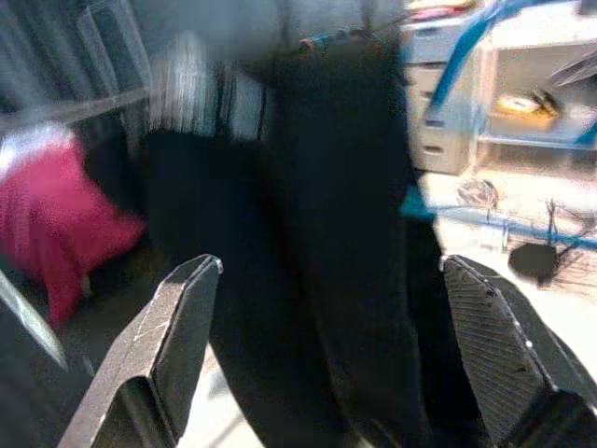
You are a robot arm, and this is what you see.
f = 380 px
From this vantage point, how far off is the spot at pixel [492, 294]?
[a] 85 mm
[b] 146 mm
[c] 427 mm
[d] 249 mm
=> [a]
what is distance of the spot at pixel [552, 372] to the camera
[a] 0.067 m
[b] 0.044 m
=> [a]
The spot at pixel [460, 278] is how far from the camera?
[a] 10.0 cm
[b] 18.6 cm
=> [a]
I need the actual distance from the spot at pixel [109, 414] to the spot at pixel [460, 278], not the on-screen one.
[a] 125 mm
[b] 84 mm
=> [b]
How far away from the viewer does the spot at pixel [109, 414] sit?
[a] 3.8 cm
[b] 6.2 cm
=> [b]
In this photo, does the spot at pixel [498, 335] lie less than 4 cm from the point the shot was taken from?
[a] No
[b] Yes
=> [a]
